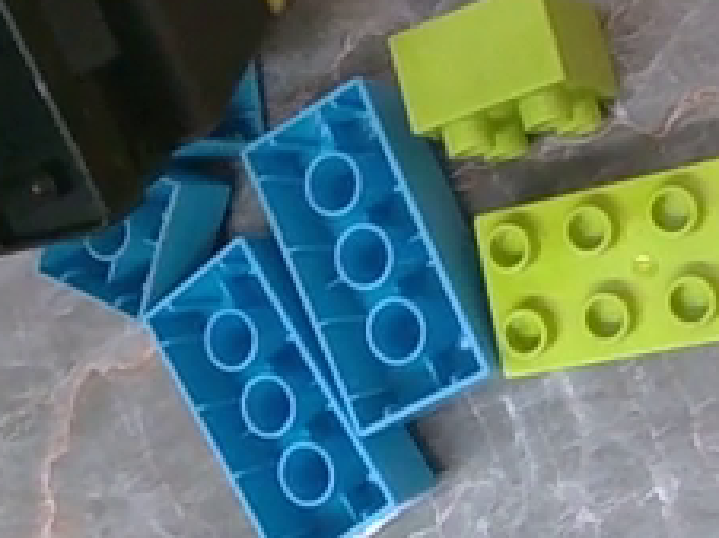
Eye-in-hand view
Operator: So between the lime brick at pixel (504, 71) and the blue brick at pixel (354, 192), which one is the smaller item in reality?
A: the blue brick B: the lime brick
Robot: B
Operator: Using the blue brick at pixel (354, 192) as the anchor, which vertical direction in the image is the lime brick at pixel (504, 71)? Select up or down.
A: up B: down
Robot: A
Operator: If the blue brick at pixel (354, 192) stays put, which way does the lime brick at pixel (504, 71) go to reach it, right or left?
A: right B: left
Robot: B
